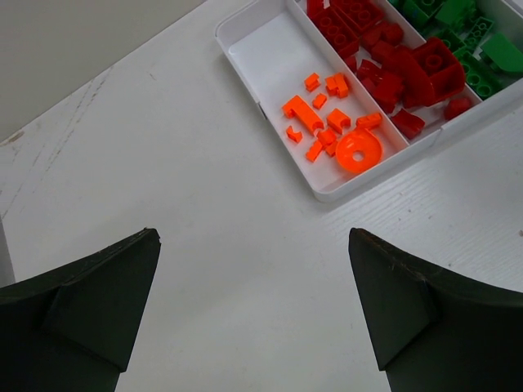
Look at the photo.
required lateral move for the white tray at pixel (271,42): Right
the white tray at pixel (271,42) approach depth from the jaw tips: 34.2 cm
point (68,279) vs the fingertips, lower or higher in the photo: Lower
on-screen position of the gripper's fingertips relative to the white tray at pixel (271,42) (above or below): Below
